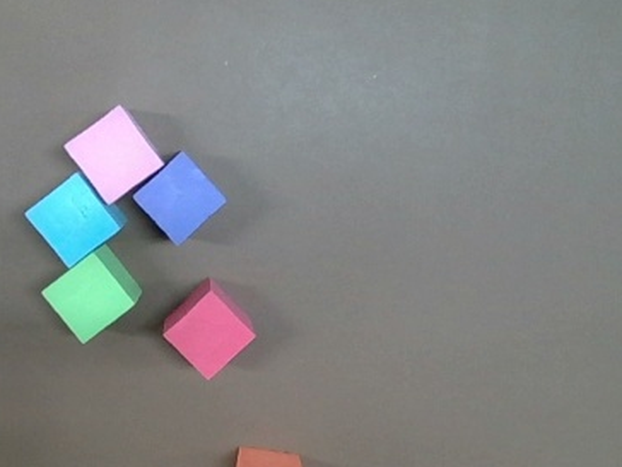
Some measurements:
By my estimate, the pink block @ (113, 151) is 56.0 cm from the camera.
Straight-line distance, the blue block @ (70, 218) to the green block @ (98, 288): 6.5 cm.
The pink block @ (113, 151) is approximately 6.0 cm in width.
In reality, the green block @ (98, 288) is 7.4 cm wide.
